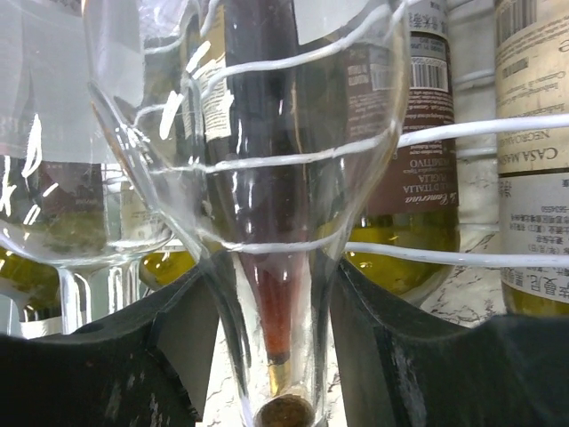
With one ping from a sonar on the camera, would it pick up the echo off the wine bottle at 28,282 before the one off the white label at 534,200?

No.

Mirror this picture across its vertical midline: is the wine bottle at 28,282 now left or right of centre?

Right.

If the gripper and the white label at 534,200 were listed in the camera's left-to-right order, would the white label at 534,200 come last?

Yes.

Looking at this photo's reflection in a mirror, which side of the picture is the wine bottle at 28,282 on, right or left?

Right.

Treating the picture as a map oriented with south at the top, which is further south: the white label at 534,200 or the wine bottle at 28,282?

The white label.

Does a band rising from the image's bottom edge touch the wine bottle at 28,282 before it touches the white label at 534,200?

Yes.

